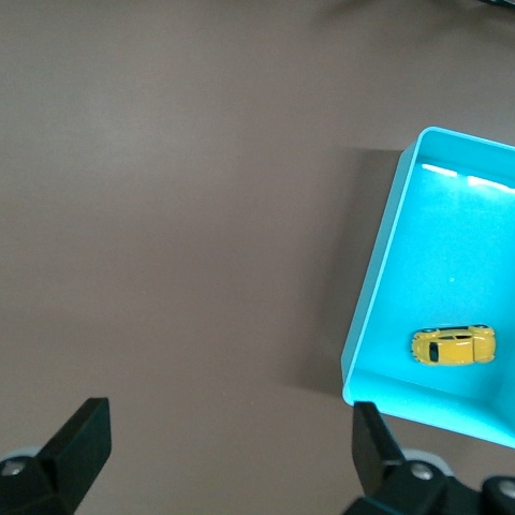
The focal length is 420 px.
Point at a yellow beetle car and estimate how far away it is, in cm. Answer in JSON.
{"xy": [452, 346], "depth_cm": 52.6}
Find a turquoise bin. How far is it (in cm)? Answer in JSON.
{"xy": [377, 283], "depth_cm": 46.0}
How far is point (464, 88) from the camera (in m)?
0.52
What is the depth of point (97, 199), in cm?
56.6
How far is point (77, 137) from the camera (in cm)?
55.7
